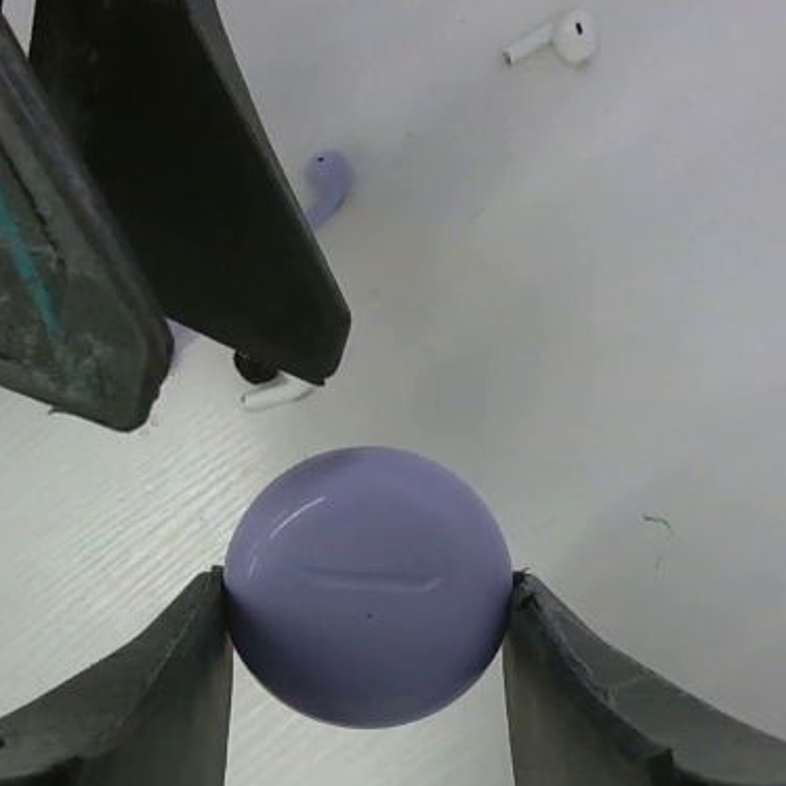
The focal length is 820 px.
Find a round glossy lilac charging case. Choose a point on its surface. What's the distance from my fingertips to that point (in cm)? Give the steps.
Where the fingertips would meet: pixel (374, 589), depth ≈ 14.9 cm
Round glossy lilac charging case: pixel (368, 585), depth ≈ 12.9 cm
Forward = object depth − fingertip depth = 12.9 − 14.9 = -2.0 cm
Right of the fingertips ≈ -0.1 cm
Down from the fingertips ≈ -0.3 cm
Straight-line distance = √(forward² + right² + down²) = √((-2.0)² + (-0.1)² + (-0.3)²) = 2.0 cm
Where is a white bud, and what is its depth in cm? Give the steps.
Position in the image: (555, 34)
Opposite edges: (522, 38), (595, 38)
Apparent span = 595 − 522 = 73 px
True span ≈ 2.5 cm
Depth = focal length × true span / apparent span = 820 × 2.5 / 73 = 28.1 cm
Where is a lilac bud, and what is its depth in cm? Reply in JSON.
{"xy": [322, 181], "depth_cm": 28.7}
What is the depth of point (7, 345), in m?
0.09
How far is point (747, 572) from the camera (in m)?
0.26
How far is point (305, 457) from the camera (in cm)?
28.5
